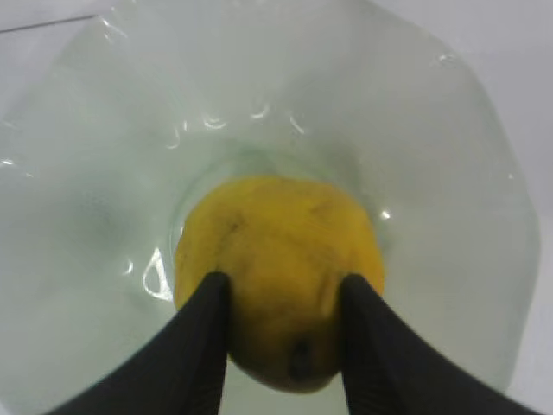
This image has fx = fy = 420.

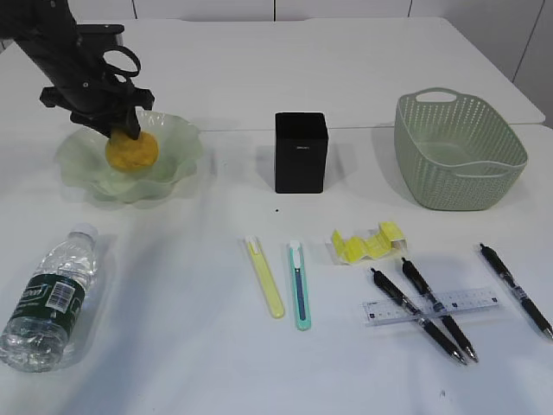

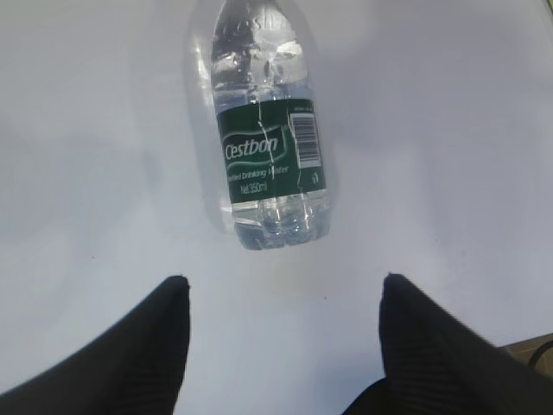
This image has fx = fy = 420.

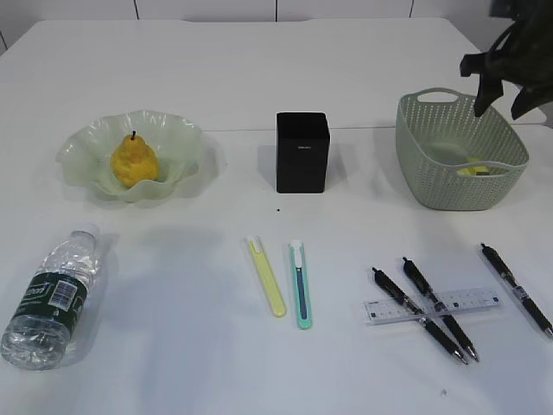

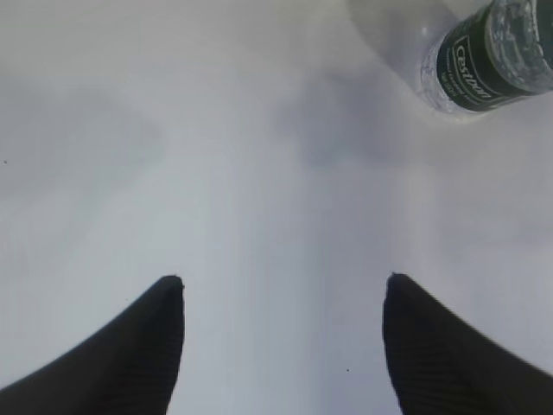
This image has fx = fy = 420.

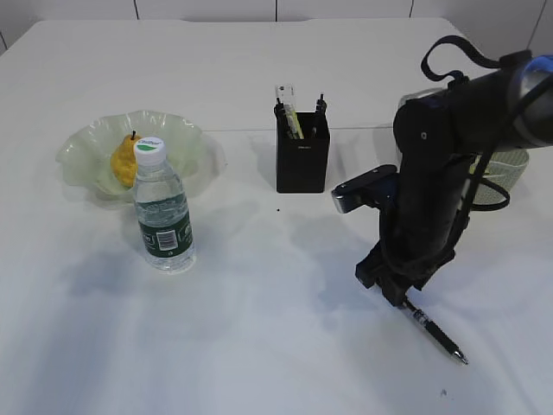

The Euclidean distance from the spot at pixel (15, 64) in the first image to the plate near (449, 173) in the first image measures 21.7 cm.
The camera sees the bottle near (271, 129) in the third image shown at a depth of 23.3 cm.
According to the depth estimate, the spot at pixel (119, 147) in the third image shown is 28.0 cm from the camera.
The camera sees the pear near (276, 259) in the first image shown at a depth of 11.5 cm.
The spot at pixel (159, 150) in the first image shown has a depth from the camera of 19.6 cm.
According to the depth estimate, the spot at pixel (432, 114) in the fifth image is 29.4 cm from the camera.
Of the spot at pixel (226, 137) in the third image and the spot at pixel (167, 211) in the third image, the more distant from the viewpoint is the spot at pixel (167, 211) in the third image.
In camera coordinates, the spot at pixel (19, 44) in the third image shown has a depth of 27.4 cm.
